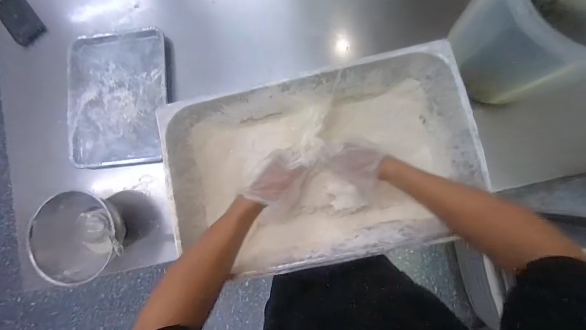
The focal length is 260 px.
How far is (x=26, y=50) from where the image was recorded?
72.6 cm

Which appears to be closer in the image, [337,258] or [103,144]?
[337,258]

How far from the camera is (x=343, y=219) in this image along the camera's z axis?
0.58 m

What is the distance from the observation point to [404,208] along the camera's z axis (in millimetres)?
603

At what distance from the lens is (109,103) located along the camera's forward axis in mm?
615

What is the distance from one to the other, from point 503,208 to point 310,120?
0.35 meters

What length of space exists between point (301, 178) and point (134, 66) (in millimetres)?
498

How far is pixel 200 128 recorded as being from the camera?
533 mm

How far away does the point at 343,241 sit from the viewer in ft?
1.59

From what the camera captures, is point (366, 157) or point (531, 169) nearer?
point (366, 157)

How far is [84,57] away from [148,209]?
394mm

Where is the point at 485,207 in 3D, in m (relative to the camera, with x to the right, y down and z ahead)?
(0.268, 0.060, 0.364)

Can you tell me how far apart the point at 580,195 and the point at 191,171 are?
907 millimetres

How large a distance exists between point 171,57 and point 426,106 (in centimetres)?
59.6

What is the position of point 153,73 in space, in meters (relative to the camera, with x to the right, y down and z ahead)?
(-0.331, -0.217, 0.619)

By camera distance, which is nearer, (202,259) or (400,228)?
(202,259)

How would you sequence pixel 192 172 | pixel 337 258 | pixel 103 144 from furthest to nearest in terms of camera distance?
pixel 103 144 > pixel 192 172 > pixel 337 258

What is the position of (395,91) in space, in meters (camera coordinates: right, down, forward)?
(0.217, -0.155, 0.553)

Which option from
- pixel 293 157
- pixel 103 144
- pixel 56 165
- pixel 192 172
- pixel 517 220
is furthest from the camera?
pixel 56 165

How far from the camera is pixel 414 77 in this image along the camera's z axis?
1.655 feet

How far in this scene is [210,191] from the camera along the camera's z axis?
560 mm

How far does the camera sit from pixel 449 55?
434 mm

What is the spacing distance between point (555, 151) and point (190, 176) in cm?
101.3
